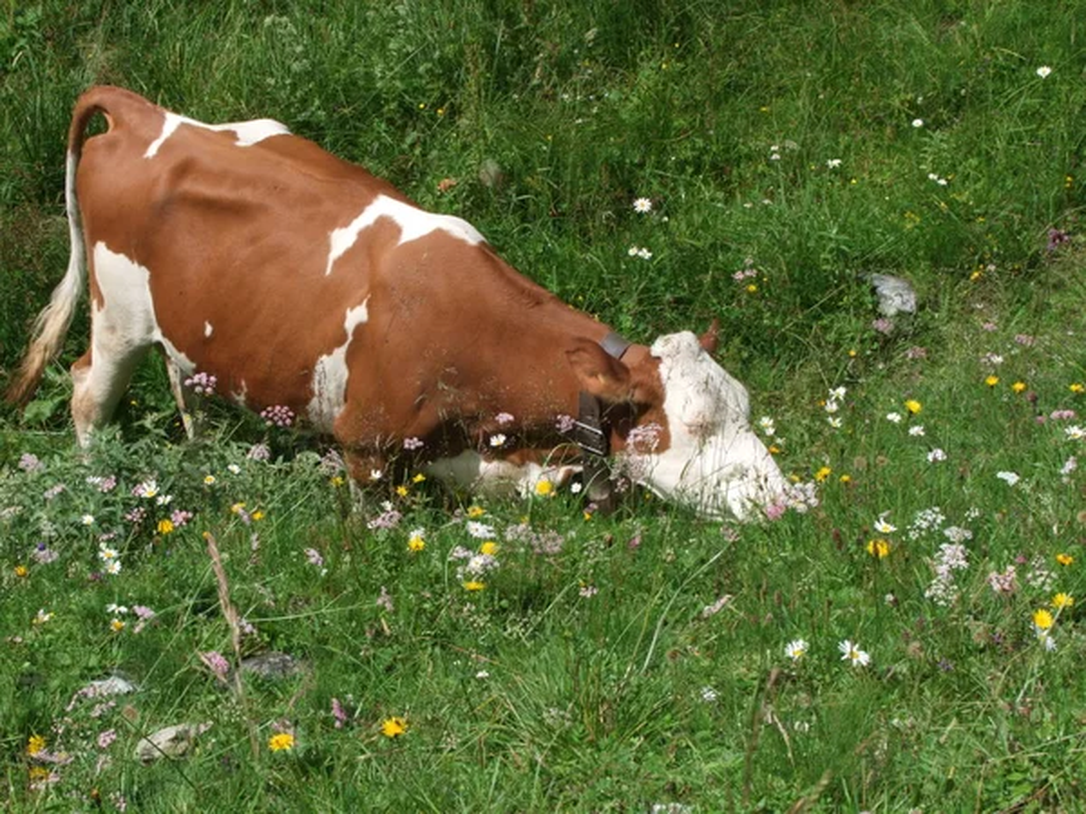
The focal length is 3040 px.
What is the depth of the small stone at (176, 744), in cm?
688.8
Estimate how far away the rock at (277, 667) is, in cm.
780.3
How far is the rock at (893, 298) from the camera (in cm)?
1287.3
